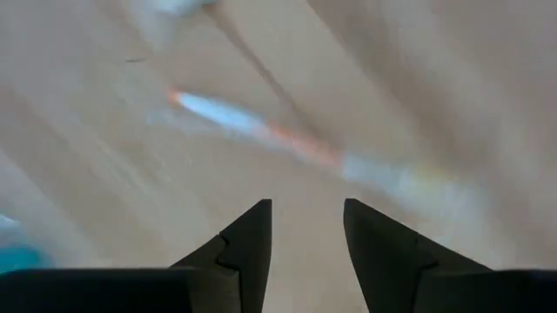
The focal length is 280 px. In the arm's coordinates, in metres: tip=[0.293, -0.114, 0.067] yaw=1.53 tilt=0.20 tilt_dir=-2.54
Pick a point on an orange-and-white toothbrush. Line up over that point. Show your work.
Orange-and-white toothbrush: at (287, 143)
Spot straight below the gripper: (310, 168)
Offset right in the image ~ -0.015 m
Offset up in the image ~ 0.015 m
Image right, in the arm's axes = (cos(yaw), sin(yaw)) = (cos(1.53), sin(1.53)) = (0.041, 0.999)
Image up, in the arm's axes = (-sin(yaw), cos(yaw)) = (-0.999, 0.041)
Move = offset right * image right + offset up * image up = -0.015 * (0.041, 0.999) + 0.015 * (-0.999, 0.041) = (-0.016, -0.014) m
New position = tip + move = (0.293, -0.114) + (-0.016, -0.014) = (0.277, -0.128) m
Distance to move = sqrt((-0.016)**2 + (-0.014)**2) = 0.021 m
Lined up before moving (within 0.02 m)? 0.021 >= 0.02, so no
